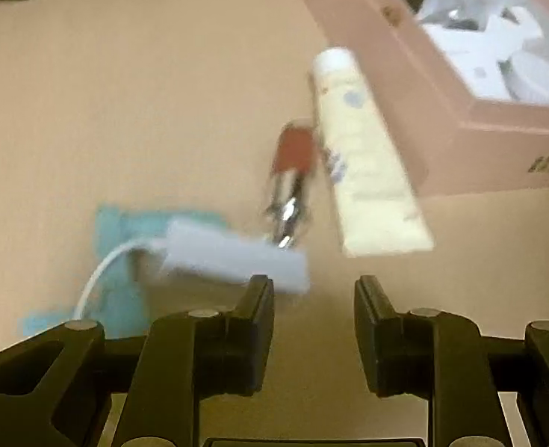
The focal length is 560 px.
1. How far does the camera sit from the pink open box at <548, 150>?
Around 30.8 centimeters.
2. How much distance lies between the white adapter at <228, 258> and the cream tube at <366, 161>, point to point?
Around 10.6 centimeters.
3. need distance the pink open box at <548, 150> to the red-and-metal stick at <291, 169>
Around 16.3 centimeters.
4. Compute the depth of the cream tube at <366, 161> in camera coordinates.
Around 28.5 centimeters.
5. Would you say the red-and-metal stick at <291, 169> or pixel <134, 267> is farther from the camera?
The red-and-metal stick at <291, 169>.
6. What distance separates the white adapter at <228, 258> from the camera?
Around 21.5 centimeters.
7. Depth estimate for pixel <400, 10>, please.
Around 30.1 centimeters.
